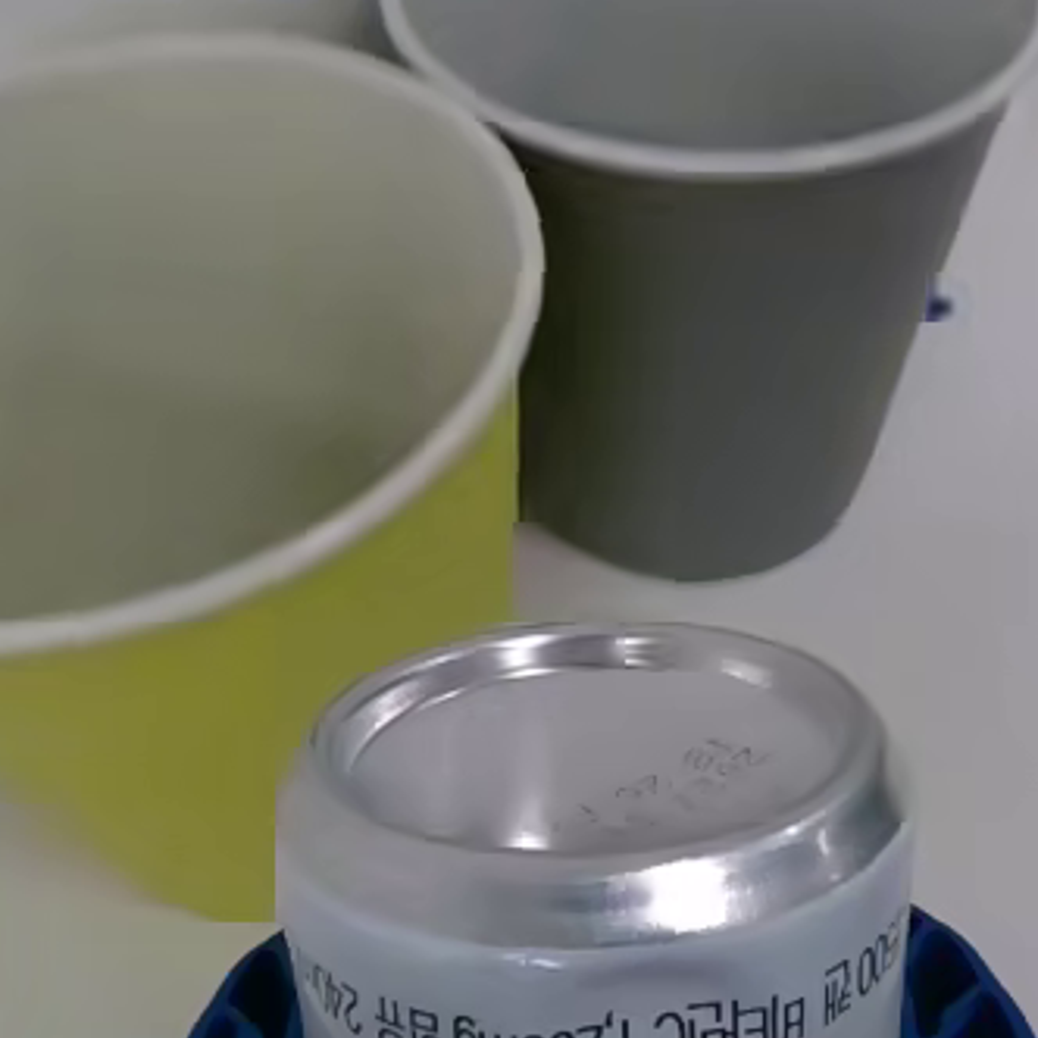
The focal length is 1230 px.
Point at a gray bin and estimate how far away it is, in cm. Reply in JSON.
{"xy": [717, 179], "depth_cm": 32.4}
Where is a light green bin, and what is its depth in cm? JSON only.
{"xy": [170, 458], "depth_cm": 44.8}
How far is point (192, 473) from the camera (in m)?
0.457
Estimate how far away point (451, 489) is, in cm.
27.5
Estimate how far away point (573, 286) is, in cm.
38.2
